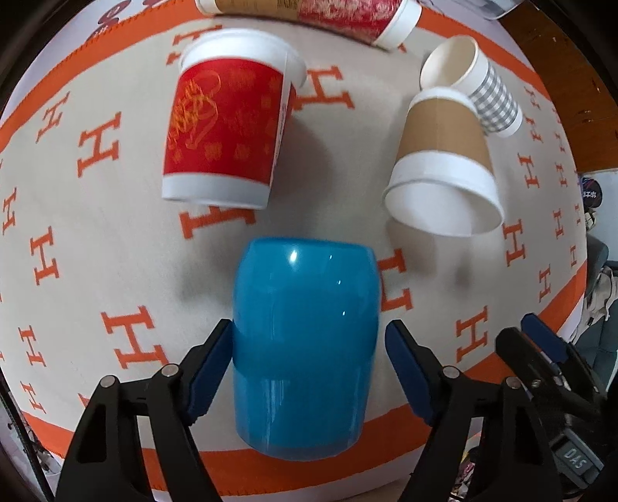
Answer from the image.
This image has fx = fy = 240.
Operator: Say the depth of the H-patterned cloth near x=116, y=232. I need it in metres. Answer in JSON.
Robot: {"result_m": 0.123}
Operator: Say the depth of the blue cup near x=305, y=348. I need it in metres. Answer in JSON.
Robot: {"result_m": 0.091}
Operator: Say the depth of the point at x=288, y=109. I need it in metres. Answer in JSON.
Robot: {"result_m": 0.099}
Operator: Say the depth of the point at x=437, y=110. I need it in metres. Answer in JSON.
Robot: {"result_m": 0.104}
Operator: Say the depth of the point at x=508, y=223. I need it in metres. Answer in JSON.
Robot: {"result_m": 0.179}
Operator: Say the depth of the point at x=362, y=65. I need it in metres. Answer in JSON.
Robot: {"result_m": 0.145}
